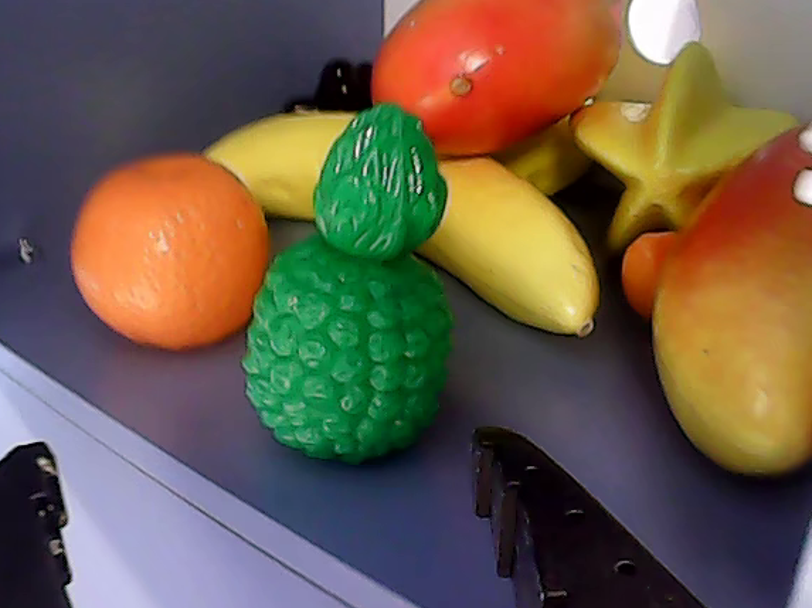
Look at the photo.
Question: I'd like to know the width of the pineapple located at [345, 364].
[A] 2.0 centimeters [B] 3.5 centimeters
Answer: B

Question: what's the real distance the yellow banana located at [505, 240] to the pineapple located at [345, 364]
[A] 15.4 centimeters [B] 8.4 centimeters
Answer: B

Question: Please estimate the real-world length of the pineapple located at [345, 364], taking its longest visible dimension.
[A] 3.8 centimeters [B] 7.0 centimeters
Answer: B

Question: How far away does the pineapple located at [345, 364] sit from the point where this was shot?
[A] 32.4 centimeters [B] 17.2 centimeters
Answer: B

